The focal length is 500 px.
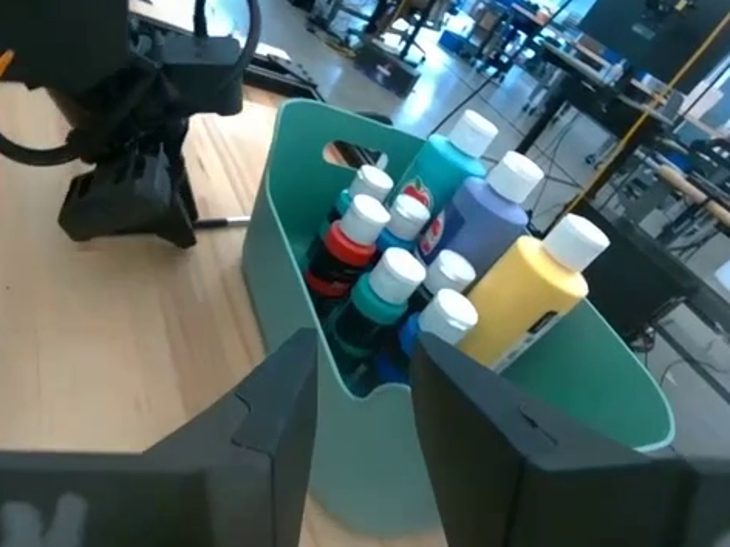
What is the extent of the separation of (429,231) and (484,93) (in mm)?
5019

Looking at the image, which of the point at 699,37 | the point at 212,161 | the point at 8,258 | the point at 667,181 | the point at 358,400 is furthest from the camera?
the point at 667,181

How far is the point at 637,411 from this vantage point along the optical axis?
28.7 cm

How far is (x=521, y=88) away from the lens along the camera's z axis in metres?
4.904

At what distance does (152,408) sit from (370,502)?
12.2 cm

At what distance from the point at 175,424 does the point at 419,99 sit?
458.5 centimetres

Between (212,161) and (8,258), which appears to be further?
(212,161)

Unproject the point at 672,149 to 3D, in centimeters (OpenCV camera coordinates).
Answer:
(146.8, -59.9, 251.6)

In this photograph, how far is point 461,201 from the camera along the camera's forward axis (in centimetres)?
33.5

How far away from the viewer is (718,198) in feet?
7.872

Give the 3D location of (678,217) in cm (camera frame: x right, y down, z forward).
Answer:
(158.3, -28.8, 266.3)

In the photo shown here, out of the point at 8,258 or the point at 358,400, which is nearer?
the point at 358,400

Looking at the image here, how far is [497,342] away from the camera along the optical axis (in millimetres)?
311

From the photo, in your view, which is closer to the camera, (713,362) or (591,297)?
(591,297)

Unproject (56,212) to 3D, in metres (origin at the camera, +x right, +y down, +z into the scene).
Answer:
(-0.205, -0.041, 0.316)

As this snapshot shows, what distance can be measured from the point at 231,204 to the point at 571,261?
0.895 feet

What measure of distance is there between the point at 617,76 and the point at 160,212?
2639mm

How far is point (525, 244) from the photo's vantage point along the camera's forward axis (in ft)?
0.987

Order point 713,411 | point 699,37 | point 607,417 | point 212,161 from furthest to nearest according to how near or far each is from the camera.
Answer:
point 713,411 > point 699,37 > point 212,161 > point 607,417

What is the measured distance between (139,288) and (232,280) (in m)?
0.068

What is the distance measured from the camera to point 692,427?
2.526 metres

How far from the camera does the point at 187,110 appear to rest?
0.299m

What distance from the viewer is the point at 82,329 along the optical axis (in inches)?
10.43
